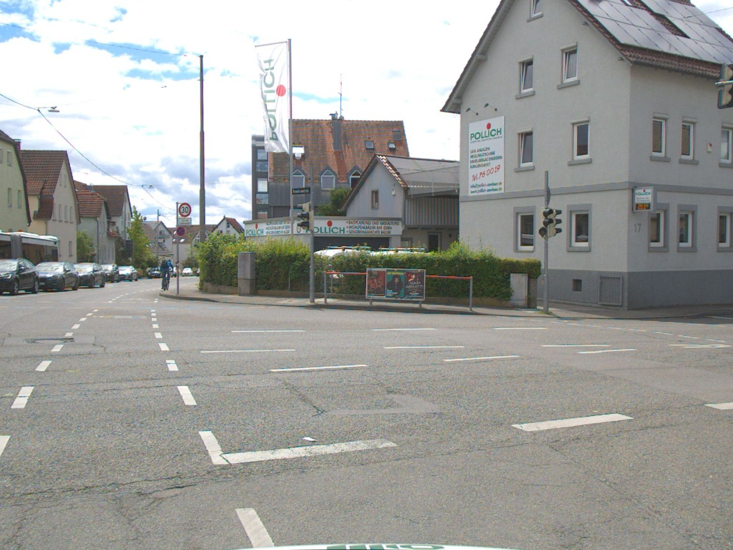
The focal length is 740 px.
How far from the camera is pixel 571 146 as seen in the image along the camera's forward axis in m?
28.2

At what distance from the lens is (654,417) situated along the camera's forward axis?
26.0ft

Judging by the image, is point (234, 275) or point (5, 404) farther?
point (234, 275)

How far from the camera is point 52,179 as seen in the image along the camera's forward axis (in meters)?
64.3

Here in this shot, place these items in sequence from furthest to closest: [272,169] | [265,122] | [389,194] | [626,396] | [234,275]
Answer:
1. [272,169]
2. [389,194]
3. [265,122]
4. [234,275]
5. [626,396]

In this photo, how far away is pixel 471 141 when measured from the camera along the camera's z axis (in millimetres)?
32869

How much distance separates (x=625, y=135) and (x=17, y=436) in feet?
79.3

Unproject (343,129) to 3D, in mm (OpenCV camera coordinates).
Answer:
(-2063, -12361, 65966)

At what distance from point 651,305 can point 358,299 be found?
10523mm

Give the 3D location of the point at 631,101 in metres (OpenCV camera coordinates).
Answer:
(9.18, -5.73, 25.90)

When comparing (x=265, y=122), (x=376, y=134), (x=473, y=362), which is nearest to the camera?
(x=473, y=362)

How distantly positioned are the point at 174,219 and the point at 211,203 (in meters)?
1.68

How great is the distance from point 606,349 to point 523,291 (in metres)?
11.8

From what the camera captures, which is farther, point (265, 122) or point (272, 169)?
point (272, 169)

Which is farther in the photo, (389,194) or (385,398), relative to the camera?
(389,194)

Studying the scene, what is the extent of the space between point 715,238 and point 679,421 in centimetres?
2339

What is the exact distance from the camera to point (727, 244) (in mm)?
29310

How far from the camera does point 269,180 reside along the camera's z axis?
6493cm

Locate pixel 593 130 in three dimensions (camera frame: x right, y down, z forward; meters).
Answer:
(8.27, -5.03, 27.24)

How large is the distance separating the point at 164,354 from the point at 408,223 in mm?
27667

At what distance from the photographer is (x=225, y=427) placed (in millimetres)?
6588

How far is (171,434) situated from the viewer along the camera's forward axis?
6.17m

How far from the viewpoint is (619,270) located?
86.6ft
